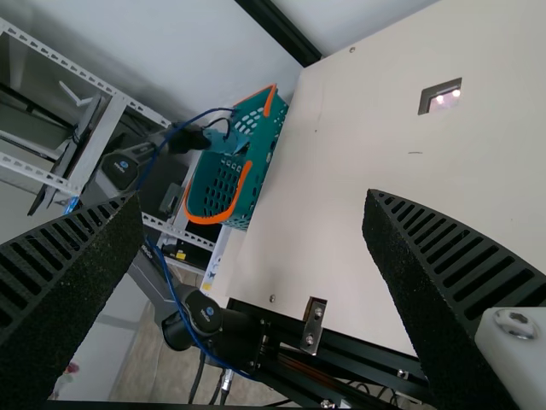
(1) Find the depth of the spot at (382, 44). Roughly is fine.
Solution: From the lens, the spot at (382, 44) is about 27in away.
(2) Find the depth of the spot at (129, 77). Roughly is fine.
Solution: From the lens, the spot at (129, 77) is about 51in away.
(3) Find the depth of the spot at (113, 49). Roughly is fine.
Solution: From the lens, the spot at (113, 49) is about 45in away.
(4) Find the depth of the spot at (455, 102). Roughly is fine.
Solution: From the lens, the spot at (455, 102) is about 19in away.
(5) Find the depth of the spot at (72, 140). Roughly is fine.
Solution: From the lens, the spot at (72, 140) is about 46in away.
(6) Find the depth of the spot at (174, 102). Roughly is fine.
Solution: From the lens, the spot at (174, 102) is about 55in away.
